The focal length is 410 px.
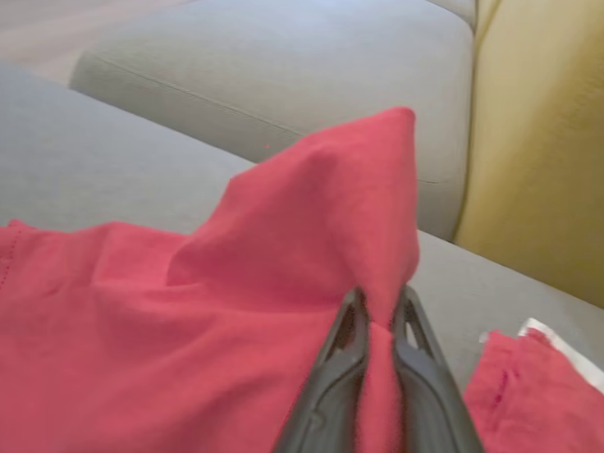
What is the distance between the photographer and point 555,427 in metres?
0.173

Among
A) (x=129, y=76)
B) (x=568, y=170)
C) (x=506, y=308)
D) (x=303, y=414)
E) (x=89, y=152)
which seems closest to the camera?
(x=303, y=414)

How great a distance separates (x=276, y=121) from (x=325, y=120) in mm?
63

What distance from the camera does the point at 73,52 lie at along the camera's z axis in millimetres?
1318

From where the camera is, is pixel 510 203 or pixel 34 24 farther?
pixel 34 24

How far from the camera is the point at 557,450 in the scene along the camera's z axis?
0.532 feet

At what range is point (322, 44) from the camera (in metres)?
0.705

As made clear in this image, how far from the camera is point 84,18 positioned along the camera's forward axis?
4.985ft

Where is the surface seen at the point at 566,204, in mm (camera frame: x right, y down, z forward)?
(286, -26, 402)

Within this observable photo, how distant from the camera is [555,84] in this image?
1.293 feet

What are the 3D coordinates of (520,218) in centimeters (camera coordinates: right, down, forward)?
(25.4, -1.1, 43.9)

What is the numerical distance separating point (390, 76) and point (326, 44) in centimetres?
12.0

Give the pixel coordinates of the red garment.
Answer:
[134, 331]

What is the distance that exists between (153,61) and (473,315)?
0.510 m

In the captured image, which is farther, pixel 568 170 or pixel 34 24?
pixel 34 24

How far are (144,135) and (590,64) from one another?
1.363ft

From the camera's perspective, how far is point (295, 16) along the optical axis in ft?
2.553

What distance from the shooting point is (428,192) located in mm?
525
